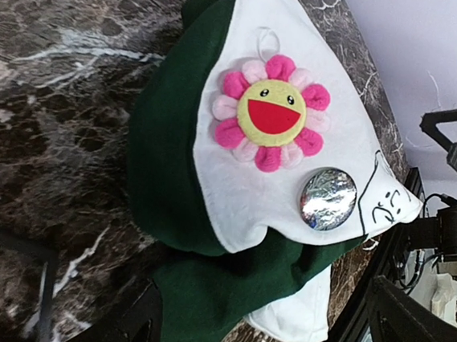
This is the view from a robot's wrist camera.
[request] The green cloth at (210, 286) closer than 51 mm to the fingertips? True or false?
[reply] False
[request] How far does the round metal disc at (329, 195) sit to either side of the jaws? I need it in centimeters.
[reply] 4.7 cm right
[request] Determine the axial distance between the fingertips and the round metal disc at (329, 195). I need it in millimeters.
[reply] 85 mm
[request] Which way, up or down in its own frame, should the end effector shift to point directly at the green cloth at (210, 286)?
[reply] Down
